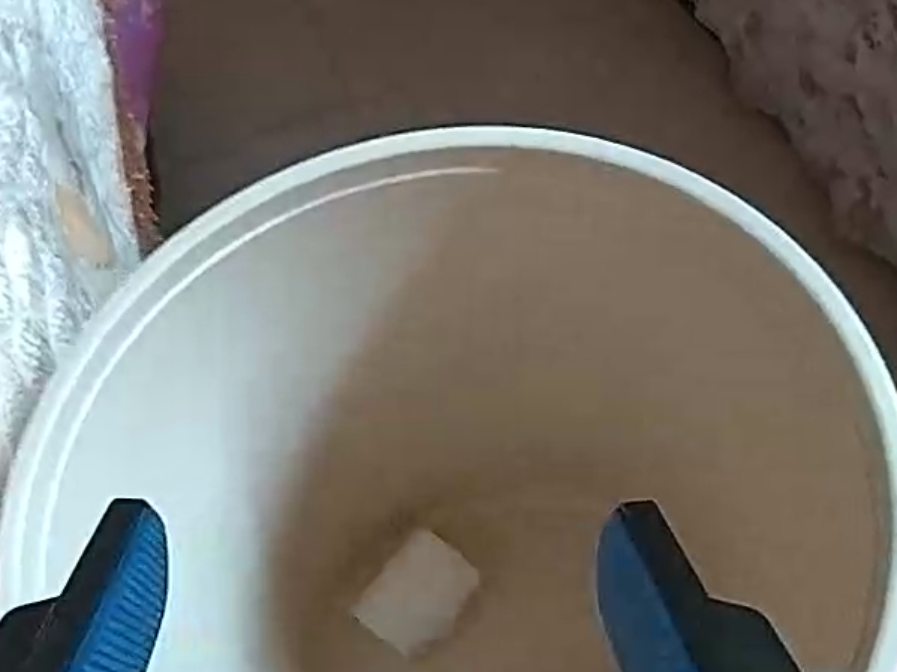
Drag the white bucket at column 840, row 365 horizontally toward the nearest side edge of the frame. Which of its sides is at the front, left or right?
Right.
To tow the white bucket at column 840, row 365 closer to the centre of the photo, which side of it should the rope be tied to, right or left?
Left.
